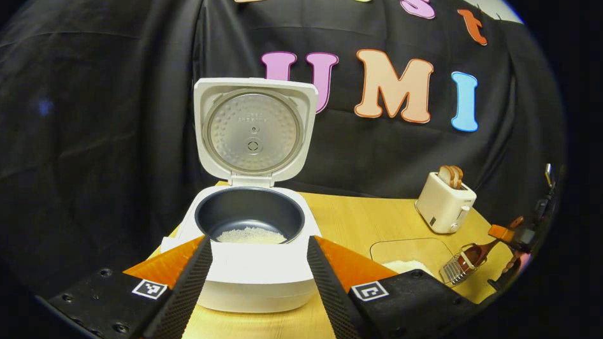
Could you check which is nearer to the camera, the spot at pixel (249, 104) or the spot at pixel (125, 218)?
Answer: The spot at pixel (249, 104)
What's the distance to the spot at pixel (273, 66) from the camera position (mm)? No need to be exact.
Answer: 679 mm
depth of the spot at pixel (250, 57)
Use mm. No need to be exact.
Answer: 664 mm
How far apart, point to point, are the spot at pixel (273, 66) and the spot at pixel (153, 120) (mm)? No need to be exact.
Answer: 498 mm
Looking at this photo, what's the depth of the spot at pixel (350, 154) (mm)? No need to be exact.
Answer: 777 mm
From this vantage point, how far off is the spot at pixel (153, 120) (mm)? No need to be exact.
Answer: 536 mm
